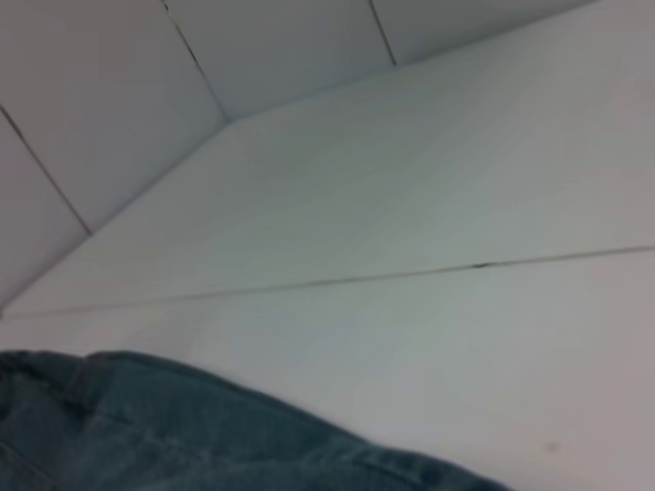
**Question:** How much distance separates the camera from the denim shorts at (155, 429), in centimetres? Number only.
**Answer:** 38.4

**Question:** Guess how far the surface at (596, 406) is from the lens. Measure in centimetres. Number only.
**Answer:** 27.3

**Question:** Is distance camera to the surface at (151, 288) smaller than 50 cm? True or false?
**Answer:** False

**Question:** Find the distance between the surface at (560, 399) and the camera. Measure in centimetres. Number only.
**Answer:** 28.5

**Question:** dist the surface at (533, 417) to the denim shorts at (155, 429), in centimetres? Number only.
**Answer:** 22.7

